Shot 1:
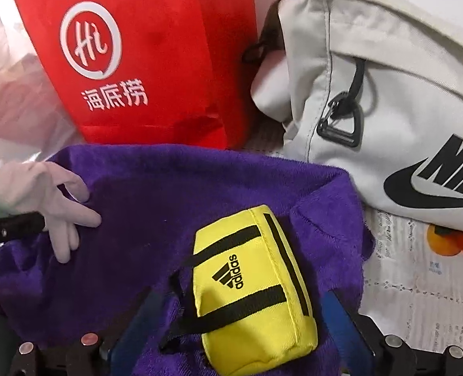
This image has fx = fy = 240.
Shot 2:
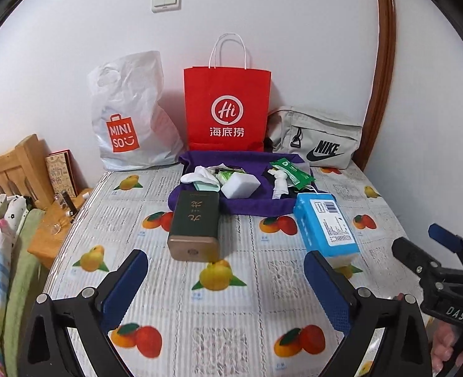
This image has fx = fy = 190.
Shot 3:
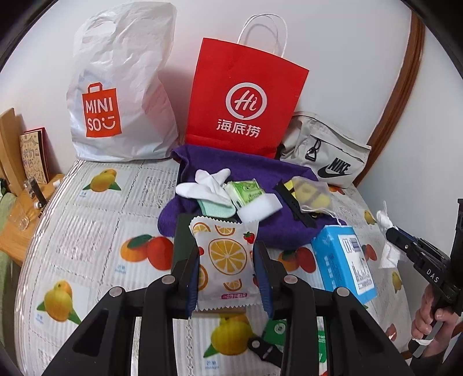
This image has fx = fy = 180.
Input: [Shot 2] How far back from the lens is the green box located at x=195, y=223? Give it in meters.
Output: 0.298 metres
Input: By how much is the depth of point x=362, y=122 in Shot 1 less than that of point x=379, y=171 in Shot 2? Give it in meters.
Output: 0.481 metres
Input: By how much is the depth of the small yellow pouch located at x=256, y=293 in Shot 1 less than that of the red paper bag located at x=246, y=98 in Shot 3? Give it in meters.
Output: 0.199 metres
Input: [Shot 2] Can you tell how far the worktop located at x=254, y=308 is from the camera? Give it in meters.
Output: 0.251 metres
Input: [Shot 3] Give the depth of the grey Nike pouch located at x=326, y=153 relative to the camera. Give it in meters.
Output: 0.416 metres
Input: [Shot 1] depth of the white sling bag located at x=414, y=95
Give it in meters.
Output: 0.115 metres
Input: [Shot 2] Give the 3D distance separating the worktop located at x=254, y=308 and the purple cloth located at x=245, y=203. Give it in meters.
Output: 0.204 metres
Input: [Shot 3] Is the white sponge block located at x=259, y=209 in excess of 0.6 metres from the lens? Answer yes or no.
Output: No
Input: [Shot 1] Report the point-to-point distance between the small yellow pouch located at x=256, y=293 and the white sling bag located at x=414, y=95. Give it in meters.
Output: 0.155 metres
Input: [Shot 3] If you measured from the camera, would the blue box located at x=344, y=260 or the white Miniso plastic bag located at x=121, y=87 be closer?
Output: The white Miniso plastic bag
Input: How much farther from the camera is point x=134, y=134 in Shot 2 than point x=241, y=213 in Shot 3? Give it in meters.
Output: 0.161 metres
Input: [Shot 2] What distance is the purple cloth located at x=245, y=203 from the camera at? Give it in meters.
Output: 0.386 metres
